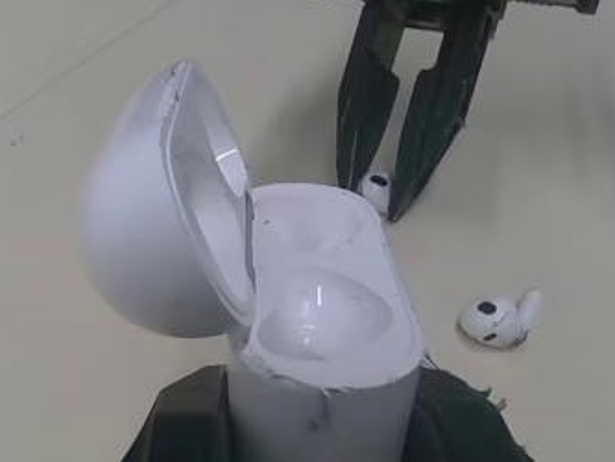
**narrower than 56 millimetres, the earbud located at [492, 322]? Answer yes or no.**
Yes.

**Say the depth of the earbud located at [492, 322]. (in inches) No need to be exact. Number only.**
9

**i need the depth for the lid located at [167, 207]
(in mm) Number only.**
69

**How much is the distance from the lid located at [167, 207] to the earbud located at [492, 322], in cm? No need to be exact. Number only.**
17

